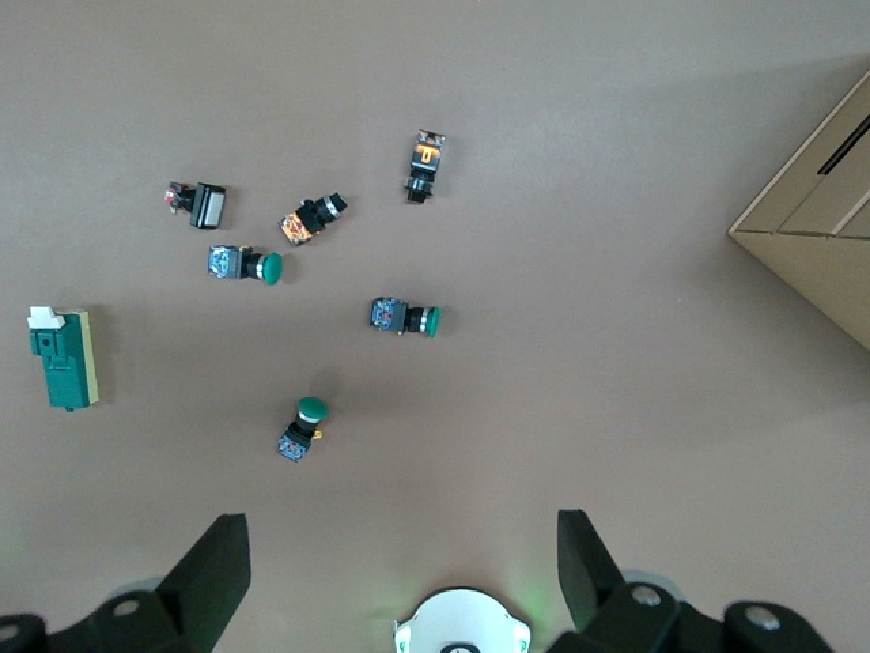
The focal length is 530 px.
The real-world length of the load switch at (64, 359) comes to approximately 0.124 m.
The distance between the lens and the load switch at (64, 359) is 0.624 m.
